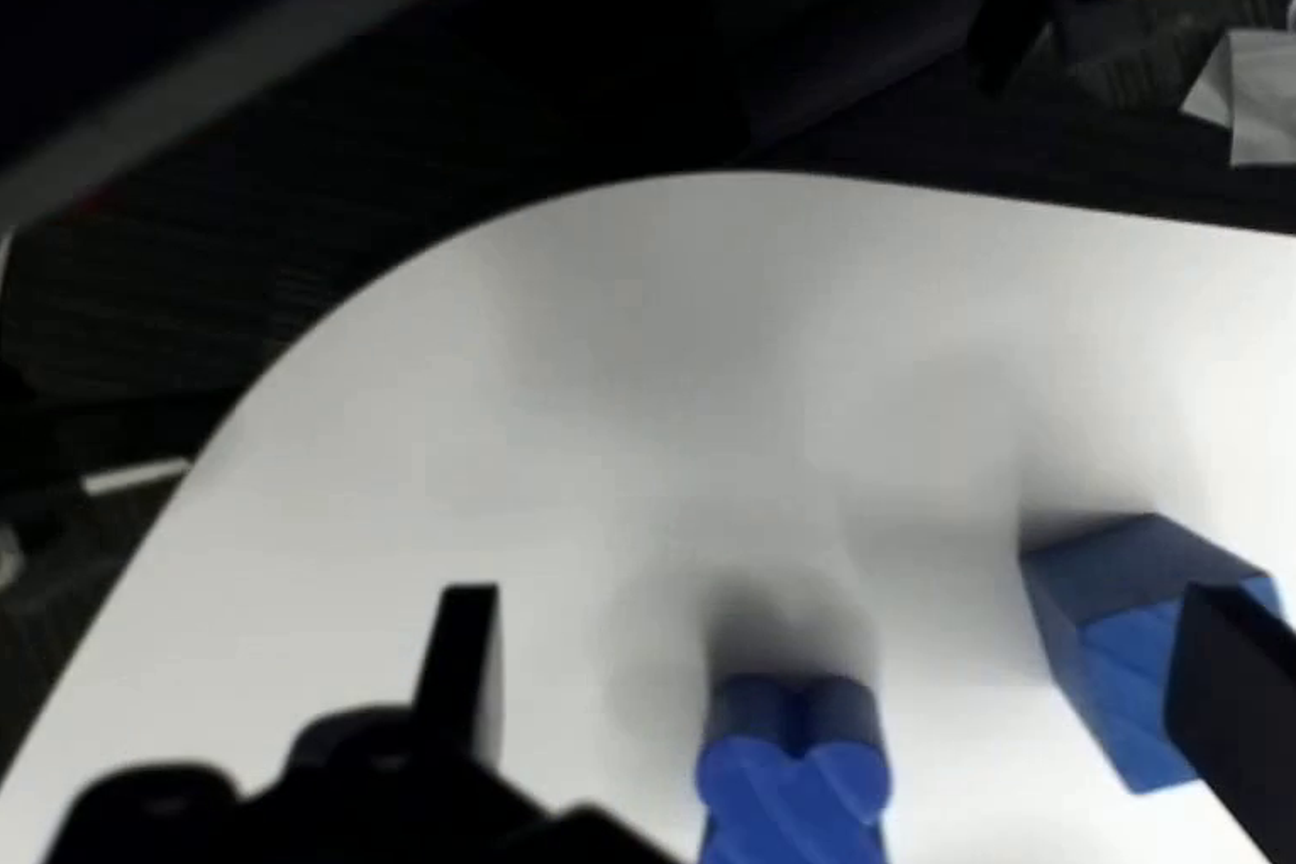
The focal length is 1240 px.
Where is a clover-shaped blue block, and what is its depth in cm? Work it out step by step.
Pixel: (795, 764)
Edges: (700, 795), (888, 795)
Span in the image = 888 - 700 = 188 px
True span ~ 3.5 cm
Distance = focal length * true span / span in the image = 1240 * 3.5 / 188 = 23.1 cm
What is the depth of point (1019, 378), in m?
0.253
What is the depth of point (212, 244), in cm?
102.4
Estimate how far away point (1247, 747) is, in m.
0.140
